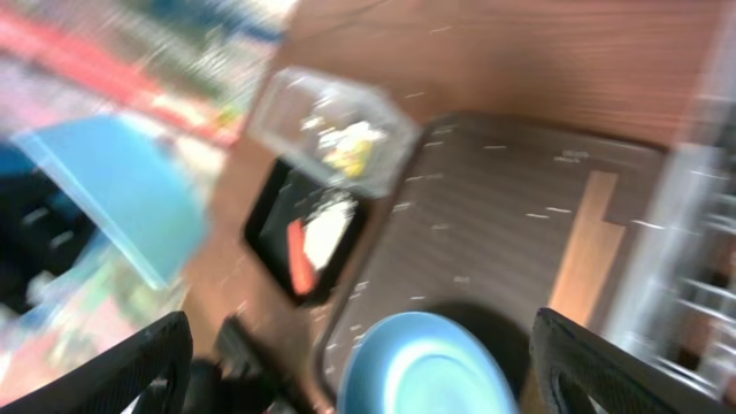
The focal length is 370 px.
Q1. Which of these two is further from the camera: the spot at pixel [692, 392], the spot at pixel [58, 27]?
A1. The spot at pixel [58, 27].

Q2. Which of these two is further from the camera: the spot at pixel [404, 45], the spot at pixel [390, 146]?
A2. The spot at pixel [404, 45].

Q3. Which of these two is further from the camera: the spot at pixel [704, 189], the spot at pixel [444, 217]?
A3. The spot at pixel [444, 217].

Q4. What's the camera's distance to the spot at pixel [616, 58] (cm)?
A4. 37.0 centimeters.

